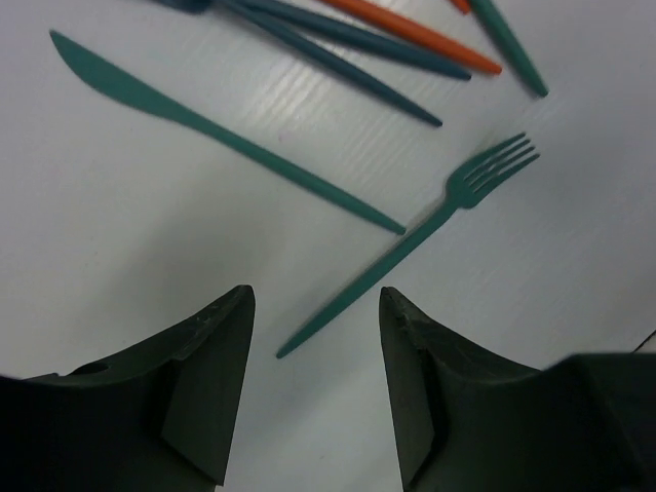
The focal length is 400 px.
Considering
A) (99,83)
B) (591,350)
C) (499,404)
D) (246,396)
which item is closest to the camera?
(499,404)

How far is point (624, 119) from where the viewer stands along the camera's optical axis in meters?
0.23

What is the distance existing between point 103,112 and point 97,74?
0.054ft

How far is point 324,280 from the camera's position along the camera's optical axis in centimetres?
22.2

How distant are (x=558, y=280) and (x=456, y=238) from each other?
0.249 ft

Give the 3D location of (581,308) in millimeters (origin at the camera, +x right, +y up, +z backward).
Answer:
(162, -40, -252)

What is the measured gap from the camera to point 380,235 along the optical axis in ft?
0.72

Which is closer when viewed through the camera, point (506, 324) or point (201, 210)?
point (201, 210)

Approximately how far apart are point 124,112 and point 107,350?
0.407 feet

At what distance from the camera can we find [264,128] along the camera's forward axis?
199mm

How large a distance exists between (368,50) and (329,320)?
14.2cm

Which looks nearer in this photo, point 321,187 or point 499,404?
point 499,404

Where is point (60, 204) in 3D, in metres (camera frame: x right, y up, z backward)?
(-0.130, 0.020, -0.194)

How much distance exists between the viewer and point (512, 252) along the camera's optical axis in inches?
9.24

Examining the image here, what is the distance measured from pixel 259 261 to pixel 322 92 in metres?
0.09

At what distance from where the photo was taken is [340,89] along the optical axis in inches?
7.85

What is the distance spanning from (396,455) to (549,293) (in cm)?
14.2

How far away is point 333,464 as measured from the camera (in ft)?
0.83

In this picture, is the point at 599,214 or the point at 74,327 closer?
the point at 74,327

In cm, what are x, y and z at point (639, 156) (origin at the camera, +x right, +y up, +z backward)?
(18.2, 5.2, -23.2)

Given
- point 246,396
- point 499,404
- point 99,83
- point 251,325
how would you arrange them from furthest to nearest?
point 246,396
point 99,83
point 251,325
point 499,404

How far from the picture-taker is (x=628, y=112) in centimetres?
22.4

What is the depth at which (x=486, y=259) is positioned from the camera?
9.18 inches
